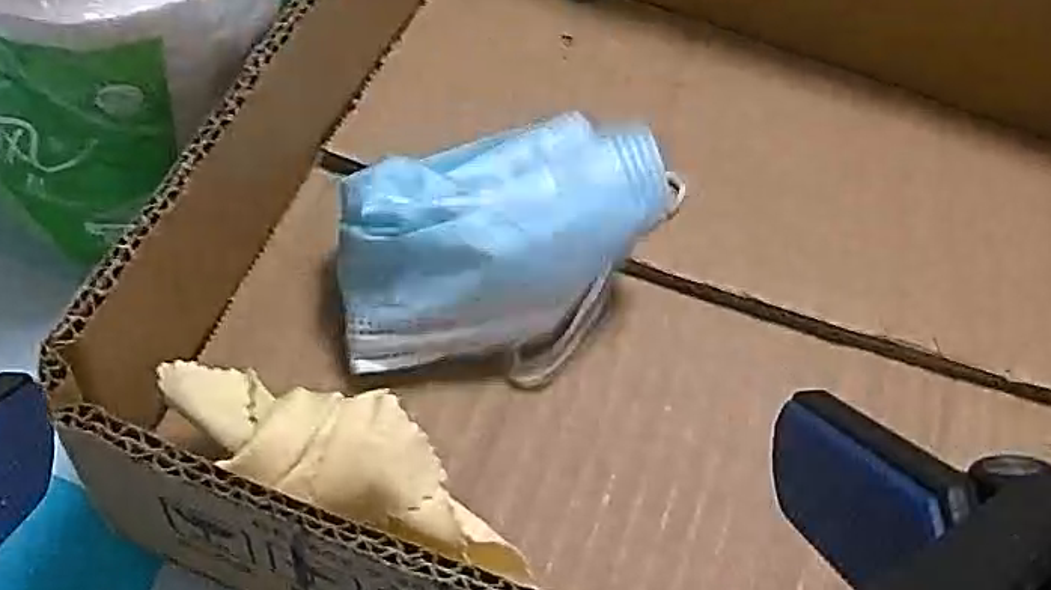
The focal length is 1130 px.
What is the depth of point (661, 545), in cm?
25.3
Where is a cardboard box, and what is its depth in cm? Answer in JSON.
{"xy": [928, 136], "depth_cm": 35.0}
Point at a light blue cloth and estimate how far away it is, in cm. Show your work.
Position in the image: (469, 252)
Edge pixels: (340, 282), (672, 199)
Apparent span = √((672 − 340)² + (282 − 199)²) = 342 px
True span ≈ 8.6 cm
Depth = focal length × true span ÷ apparent span = 1130 × 8.6 ÷ 342 = 28.4 cm
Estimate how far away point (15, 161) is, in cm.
28.5
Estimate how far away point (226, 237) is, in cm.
27.6
